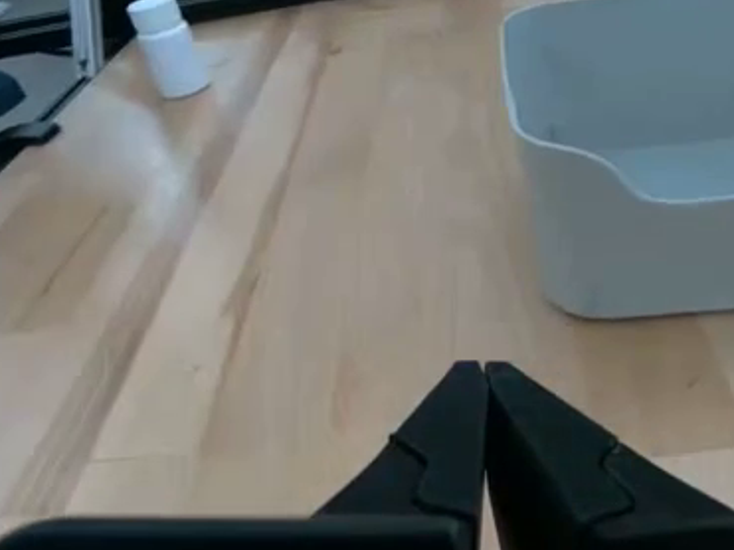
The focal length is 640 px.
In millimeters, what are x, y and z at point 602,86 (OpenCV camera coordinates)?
(112, -90, 298)

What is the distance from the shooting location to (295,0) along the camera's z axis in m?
0.618

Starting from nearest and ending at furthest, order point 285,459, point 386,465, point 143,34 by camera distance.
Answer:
1. point 386,465
2. point 285,459
3. point 143,34

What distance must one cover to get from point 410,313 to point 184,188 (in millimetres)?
184

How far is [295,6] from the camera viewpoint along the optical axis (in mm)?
619

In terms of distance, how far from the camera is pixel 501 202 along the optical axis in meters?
0.308

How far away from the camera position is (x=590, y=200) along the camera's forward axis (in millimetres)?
197

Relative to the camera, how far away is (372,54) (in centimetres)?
48.7

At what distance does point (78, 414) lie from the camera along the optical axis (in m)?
0.259

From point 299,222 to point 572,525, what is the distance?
280 millimetres

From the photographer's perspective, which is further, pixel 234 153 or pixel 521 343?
pixel 234 153

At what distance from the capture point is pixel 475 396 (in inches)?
3.46

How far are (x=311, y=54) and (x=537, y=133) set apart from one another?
266 mm

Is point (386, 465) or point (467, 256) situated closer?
point (386, 465)

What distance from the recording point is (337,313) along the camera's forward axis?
0.271 m

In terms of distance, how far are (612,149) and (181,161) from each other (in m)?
0.257

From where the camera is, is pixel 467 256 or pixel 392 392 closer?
pixel 392 392

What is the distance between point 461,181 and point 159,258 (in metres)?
0.158

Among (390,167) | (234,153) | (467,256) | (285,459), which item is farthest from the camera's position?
(234,153)

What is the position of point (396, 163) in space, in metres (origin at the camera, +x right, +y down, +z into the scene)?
(0.017, -0.062, 0.355)

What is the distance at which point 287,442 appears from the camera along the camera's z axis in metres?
0.226

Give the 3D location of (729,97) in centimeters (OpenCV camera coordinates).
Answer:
(17.3, -8.5, 29.4)

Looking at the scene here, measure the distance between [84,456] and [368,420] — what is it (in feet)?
0.348
